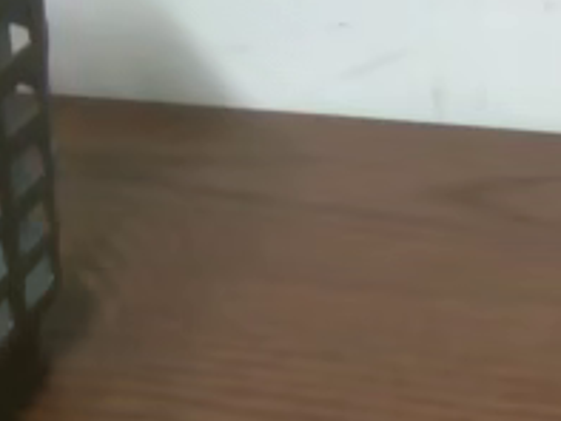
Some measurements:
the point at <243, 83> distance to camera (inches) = 24.9
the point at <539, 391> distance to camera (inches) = 14.4
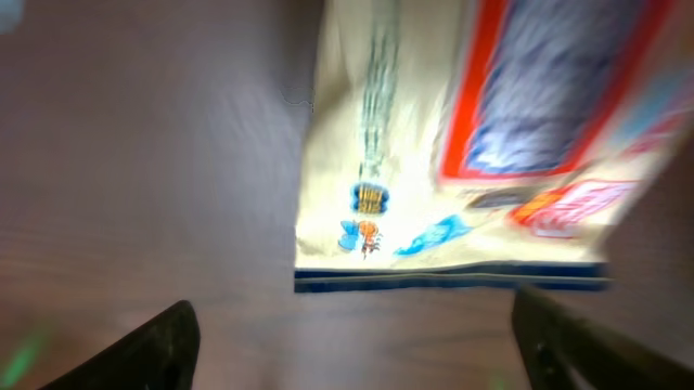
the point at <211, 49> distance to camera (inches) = 4.6
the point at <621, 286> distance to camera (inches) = 7.4
